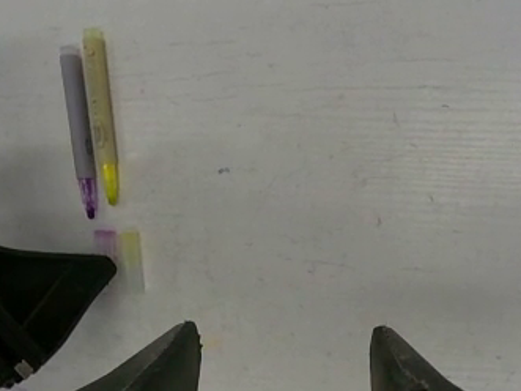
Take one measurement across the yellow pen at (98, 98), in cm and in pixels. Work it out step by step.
True size: about 10.6 cm
Endpoints: (91, 28), (110, 204)
Apparent size = sqrt((110 - 91)^2 + (204 - 28)^2) = 177 px
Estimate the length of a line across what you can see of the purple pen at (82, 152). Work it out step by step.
True size: about 10.6 cm
Endpoints: (69, 46), (90, 218)
Apparent size = sqrt((90 - 69)^2 + (218 - 46)^2) = 173 px
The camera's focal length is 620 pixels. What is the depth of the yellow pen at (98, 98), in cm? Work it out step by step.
Depth = focal length * true size / apparent size = 620 * 10.6 / 177 = 37.1 cm
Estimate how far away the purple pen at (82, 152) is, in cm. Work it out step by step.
Depth = focal length * true size / apparent size = 620 * 10.6 / 173 = 38.0 cm
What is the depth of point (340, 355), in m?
0.350
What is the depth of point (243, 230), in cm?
36.1
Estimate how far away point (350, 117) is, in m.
0.332
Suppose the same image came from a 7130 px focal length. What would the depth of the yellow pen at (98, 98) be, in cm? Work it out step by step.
Depth = focal length * true size / apparent size = 7130 * 10.6 / 177 = 427.0 cm
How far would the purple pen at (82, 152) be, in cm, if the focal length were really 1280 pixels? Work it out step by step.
Depth = focal length * true size / apparent size = 1280 * 10.6 / 173 = 78.4 cm
